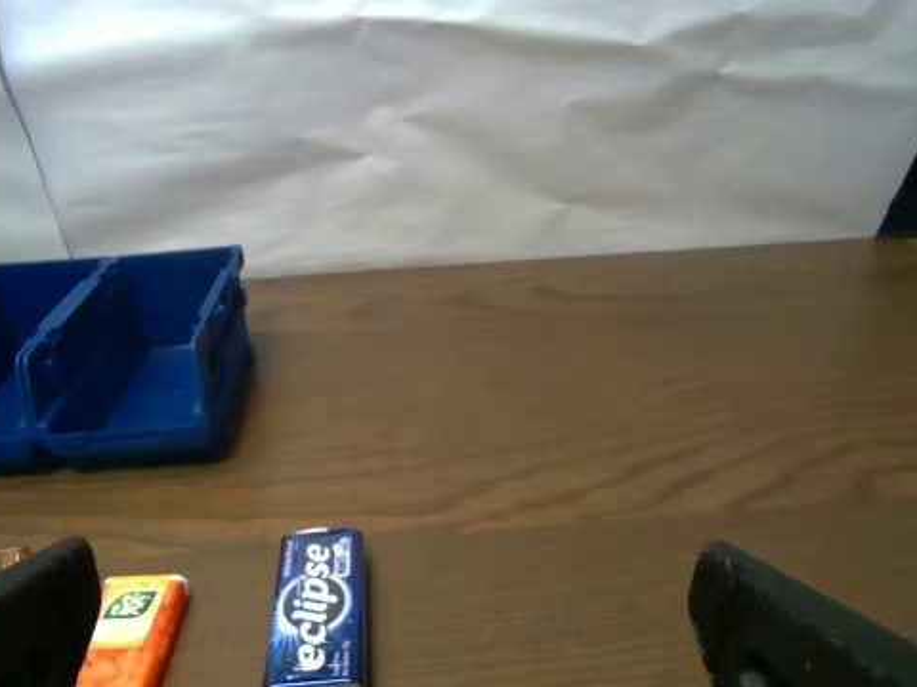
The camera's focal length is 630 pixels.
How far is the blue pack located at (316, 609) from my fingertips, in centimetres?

18.3 cm.

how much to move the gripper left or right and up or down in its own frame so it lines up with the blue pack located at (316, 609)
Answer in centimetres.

Left by 3.7 cm, then down by 14.6 cm.

